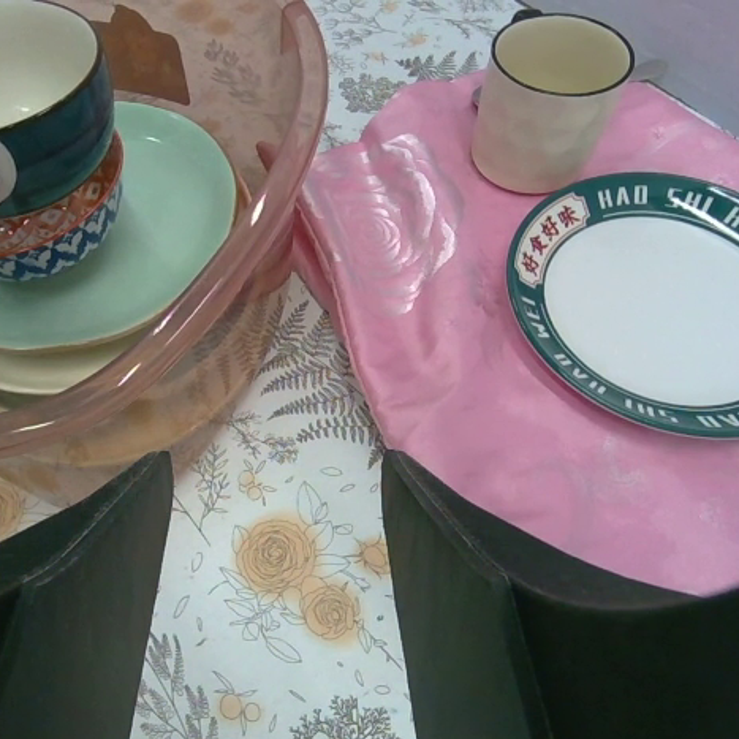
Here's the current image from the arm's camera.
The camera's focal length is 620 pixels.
> Splitting the photo down the middle, which half would be safe to throw away if the part of the pink cloth located at 486,429 is needed, right or left?
left
> Hit the blue-rimmed white plate located at 668,303 from its right side, as seen in the image: would it move toward the picture's middle?
yes
> Pushing it away from the image centre, which direction does the small red-and-blue patterned bowl located at 13,230 go: right or left?
left
